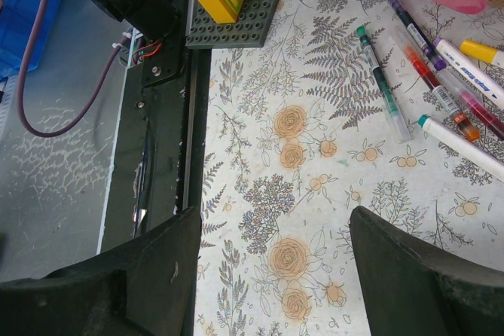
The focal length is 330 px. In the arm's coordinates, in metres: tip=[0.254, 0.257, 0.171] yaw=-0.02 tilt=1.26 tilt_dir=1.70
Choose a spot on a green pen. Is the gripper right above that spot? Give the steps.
Green pen: at (392, 111)
Going straight down, the gripper lands at: (354, 252)
Error right in the image ~ 0.047 m
Error up in the image ~ 0.126 m
Image right, in the arm's axes = (cos(yaw), sin(yaw)) = (cos(-0.02), sin(-0.02)) = (1.000, -0.020)
Image up, in the arm's axes = (-sin(yaw), cos(yaw)) = (0.020, 1.000)
Move = error right * image right + error up * image up = 0.047 * (1.000, -0.020) + 0.126 * (0.020, 1.000) = (0.050, 0.125) m
New position = tip + move = (0.254, 0.257) + (0.050, 0.125) = (0.304, 0.382) m
Length of the move = sqrt(0.050**2 + 0.125**2) = 0.135 m
Lined up (within 0.02 m)? 0.135 >= 0.02, so no
